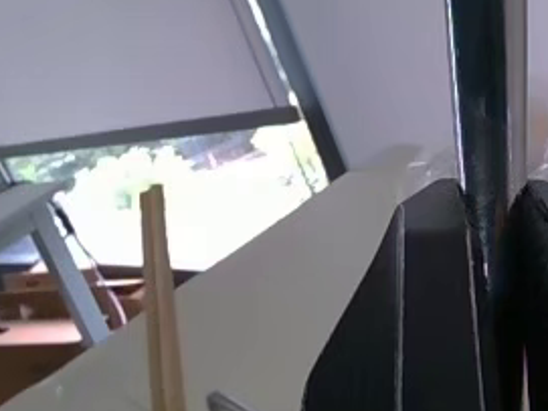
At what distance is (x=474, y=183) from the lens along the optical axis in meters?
0.091

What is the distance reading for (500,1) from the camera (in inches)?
3.53

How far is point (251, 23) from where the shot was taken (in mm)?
1017

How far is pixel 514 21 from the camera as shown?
3.57 inches

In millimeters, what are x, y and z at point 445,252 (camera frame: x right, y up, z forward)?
(17, -5, 79)

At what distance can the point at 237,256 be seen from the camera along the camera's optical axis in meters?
0.846

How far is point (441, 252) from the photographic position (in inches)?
3.11

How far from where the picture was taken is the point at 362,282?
7.9 cm

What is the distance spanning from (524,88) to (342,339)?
0.134ft

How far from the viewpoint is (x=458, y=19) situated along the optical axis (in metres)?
0.092

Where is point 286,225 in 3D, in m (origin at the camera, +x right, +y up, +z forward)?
(0.015, -0.021, 0.872)

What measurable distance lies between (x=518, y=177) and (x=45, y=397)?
0.664m

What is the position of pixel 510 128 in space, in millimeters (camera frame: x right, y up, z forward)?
(27, 9, 90)

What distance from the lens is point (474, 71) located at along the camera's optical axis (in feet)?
0.296
